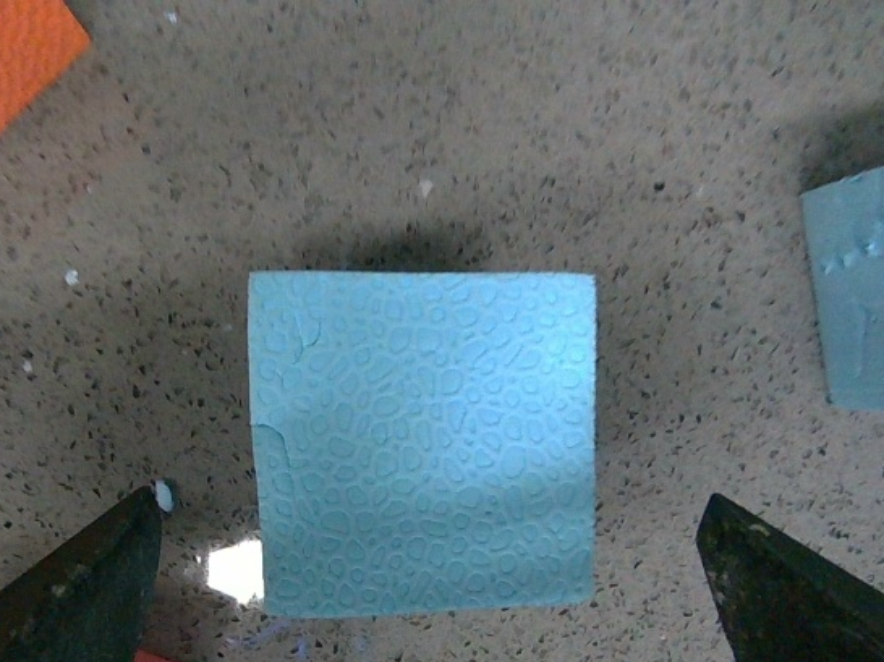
vertical error from the gripper's centerline to the block at pixel column 421, row 403, wrist view (inches; use signs: + is down): -0.5
axial distance tip to the block at pixel column 421, row 403 (inches): 0.5
